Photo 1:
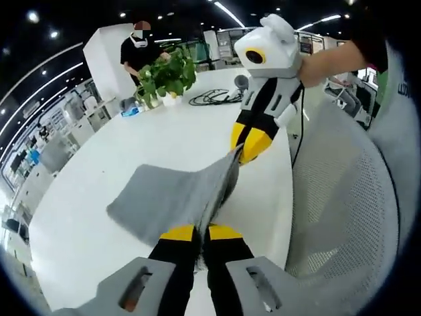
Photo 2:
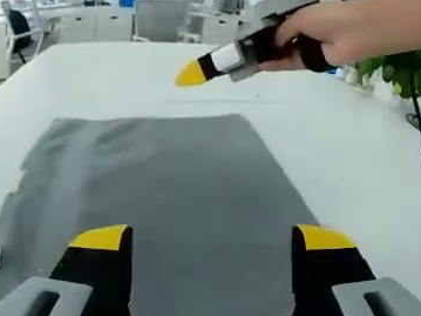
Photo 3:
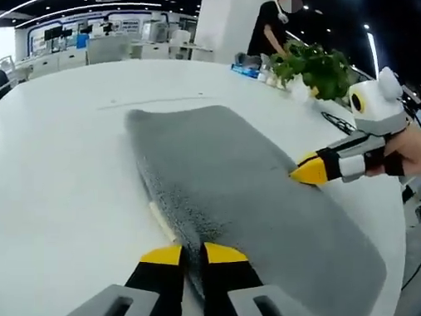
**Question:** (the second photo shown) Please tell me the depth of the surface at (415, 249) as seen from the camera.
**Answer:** Somewhere near 22.8 centimetres.

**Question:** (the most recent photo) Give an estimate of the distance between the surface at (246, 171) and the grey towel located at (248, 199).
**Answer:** Roughly 3.6 centimetres.

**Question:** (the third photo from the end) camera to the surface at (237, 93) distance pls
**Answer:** The depth is 66.1 centimetres.

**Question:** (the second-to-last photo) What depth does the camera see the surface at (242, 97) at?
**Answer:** Its depth is about 55.3 centimetres.

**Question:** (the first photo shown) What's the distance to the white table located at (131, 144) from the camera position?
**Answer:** The white table located at (131, 144) sits about 51.2 centimetres away.

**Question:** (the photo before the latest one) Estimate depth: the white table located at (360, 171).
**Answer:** The white table located at (360, 171) sits about 36.5 centimetres away.

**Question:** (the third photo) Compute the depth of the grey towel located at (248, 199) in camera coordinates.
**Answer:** Estimated at 14.8 centimetres.

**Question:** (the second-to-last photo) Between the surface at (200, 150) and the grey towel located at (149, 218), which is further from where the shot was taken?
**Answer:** The surface at (200, 150) is deeper.

